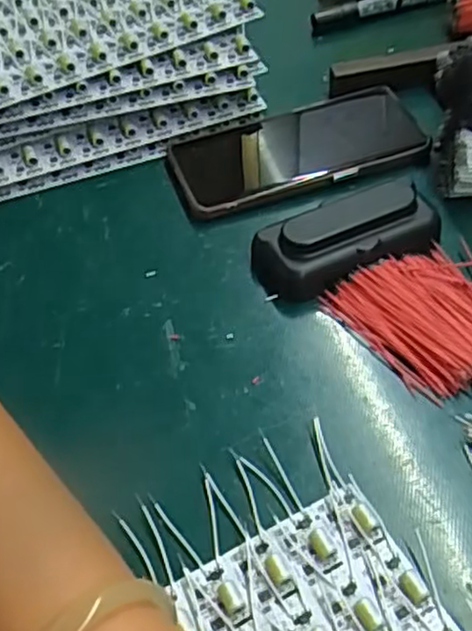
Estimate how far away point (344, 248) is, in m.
0.380
